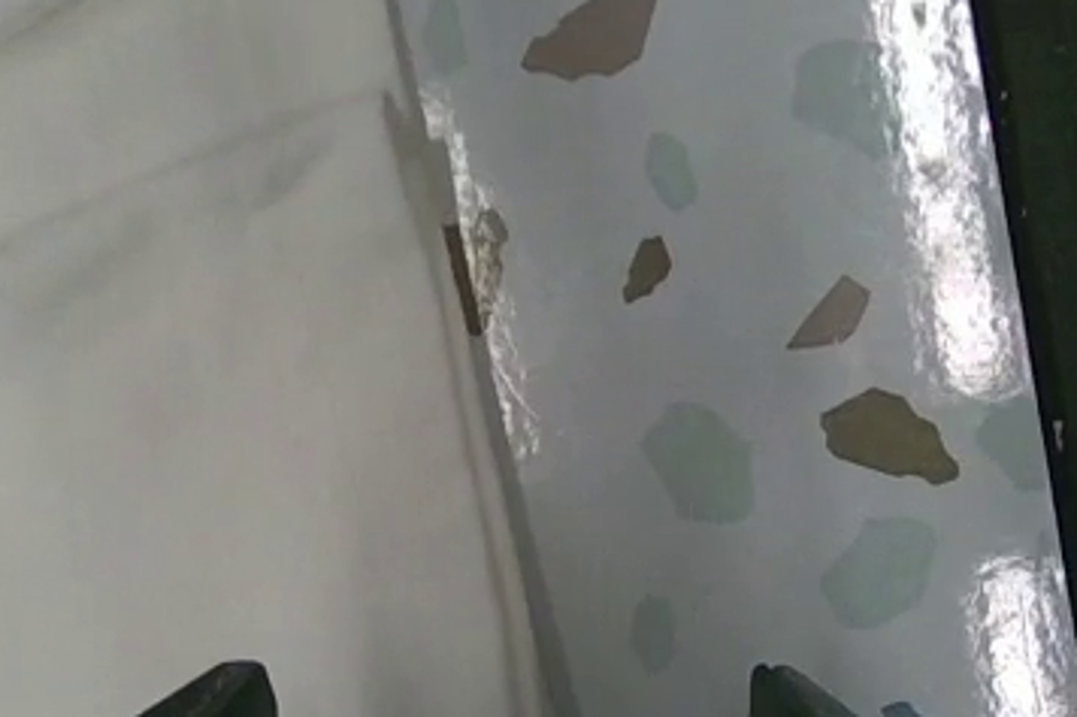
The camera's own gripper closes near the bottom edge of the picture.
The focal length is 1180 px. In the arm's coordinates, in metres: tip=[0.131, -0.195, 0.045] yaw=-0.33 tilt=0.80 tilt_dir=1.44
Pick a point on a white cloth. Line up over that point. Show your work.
White cloth: at (31, 385)
Where the gripper would land: (563, 637)
Gap right in the image: about -0.089 m
Gap up in the image: about 0.038 m
Image right, in the arm's axes = (cos(yaw), sin(yaw)) = (cos(-0.33), sin(-0.33)) = (0.946, -0.324)
Image up, in the arm's axes = (-sin(yaw), cos(yaw)) = (0.324, 0.946)
Move = gap right * image right + gap up * image up = -0.089 * (0.946, -0.324) + 0.038 * (0.324, 0.946) = (-0.072, 0.065) m
Target = tip + move = (0.131, -0.195) + (-0.072, 0.065) = (0.059, -0.130) m
Length of the move = sqrt((-0.072)^2 + 0.065^2) = 0.097 m
Lined up already (within 0.02 m)? 0.097 >= 0.02, so no
